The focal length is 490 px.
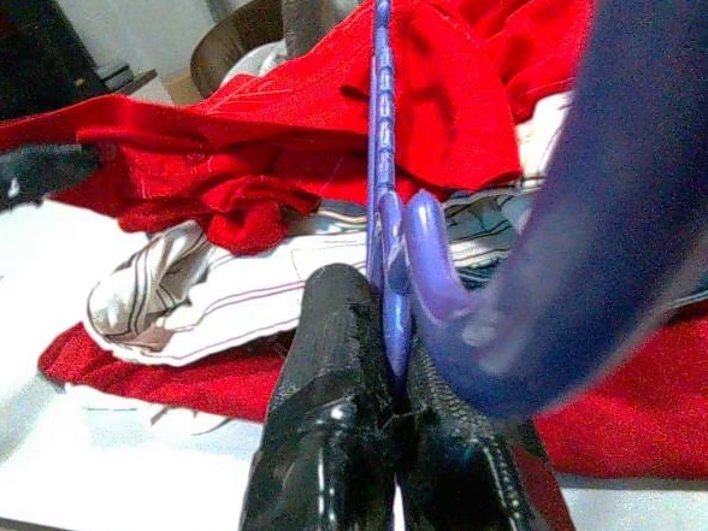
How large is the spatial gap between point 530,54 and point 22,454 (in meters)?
0.39

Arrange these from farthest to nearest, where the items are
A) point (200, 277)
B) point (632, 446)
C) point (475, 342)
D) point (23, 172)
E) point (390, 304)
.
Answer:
point (200, 277) > point (23, 172) > point (632, 446) > point (390, 304) > point (475, 342)

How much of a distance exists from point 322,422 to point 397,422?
1.4 cm

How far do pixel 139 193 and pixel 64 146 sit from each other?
0.04m

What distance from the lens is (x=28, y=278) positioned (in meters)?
0.52

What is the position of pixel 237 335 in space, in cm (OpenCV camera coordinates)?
(-6.1, 3.7, 25.2)

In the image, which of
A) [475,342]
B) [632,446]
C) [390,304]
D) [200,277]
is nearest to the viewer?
[475,342]

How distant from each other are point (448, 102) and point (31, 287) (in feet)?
1.60

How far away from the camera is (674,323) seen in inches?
7.96

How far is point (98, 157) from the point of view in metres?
0.26

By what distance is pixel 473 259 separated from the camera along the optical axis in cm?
23.9

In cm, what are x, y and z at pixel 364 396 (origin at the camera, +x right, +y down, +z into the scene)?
(0.1, 1.6, 6.1)

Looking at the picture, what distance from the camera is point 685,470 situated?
6.88 inches

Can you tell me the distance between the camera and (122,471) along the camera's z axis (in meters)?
0.27

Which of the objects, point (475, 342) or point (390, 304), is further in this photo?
point (390, 304)

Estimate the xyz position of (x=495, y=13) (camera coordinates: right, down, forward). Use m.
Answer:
(0.078, -0.140, 0.265)

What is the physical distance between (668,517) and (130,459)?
0.26m

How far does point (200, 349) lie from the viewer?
257 mm

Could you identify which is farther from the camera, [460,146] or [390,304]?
[460,146]

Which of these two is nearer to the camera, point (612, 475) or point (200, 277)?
point (612, 475)

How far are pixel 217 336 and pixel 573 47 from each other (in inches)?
8.95

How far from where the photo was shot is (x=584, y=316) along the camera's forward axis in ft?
0.15

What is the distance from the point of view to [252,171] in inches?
10.61
